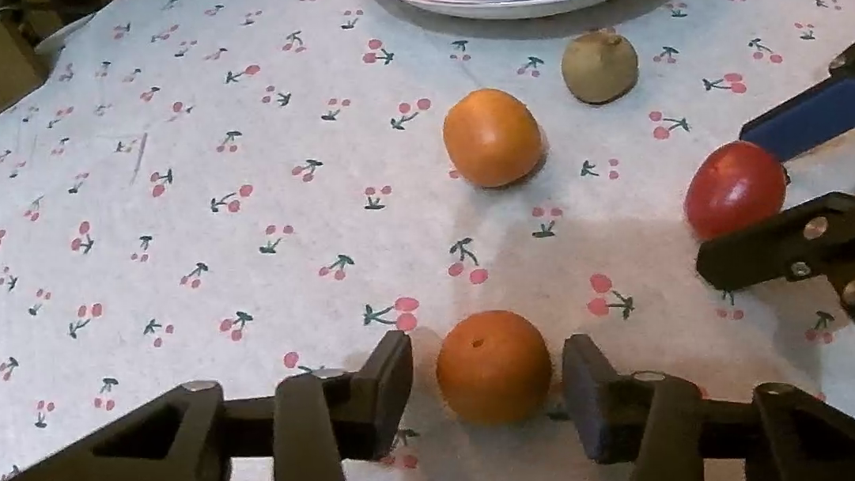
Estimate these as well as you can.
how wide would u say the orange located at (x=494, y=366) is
1.2 inches
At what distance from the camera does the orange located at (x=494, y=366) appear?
5.6 inches
